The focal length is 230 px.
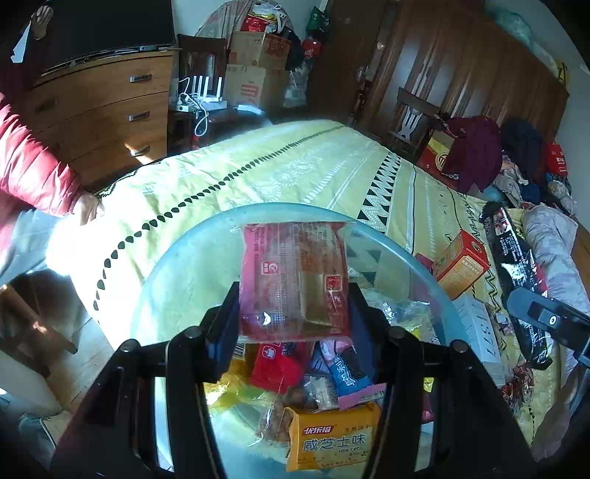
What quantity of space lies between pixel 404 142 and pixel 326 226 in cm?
200.6

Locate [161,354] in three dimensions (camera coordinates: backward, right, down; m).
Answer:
(-0.063, -0.046, 0.043)

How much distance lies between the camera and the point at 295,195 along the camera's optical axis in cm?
51.2

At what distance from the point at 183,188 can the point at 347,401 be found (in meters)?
0.434

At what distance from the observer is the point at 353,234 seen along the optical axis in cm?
29.7

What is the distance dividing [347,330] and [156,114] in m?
1.117

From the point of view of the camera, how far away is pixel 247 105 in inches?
52.00

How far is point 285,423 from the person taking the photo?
0.148 meters

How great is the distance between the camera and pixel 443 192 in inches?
37.31

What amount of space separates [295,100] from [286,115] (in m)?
0.209

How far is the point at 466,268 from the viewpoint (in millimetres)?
319

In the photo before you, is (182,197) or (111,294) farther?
(182,197)

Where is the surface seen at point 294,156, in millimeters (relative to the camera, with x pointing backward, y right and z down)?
(-670, 10, -240)

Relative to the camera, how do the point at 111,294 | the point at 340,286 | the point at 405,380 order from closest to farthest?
the point at 405,380 < the point at 340,286 < the point at 111,294

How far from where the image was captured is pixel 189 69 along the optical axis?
1039 mm

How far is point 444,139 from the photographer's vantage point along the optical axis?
1.276 meters

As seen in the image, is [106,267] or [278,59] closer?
[106,267]

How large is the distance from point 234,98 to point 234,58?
321 millimetres

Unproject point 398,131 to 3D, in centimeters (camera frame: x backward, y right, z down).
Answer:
(-167.8, 93.9, -90.3)

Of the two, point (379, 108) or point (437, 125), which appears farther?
point (379, 108)

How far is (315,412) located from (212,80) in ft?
5.302

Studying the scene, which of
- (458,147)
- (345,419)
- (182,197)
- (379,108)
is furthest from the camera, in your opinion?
(379,108)

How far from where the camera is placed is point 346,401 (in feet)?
0.474
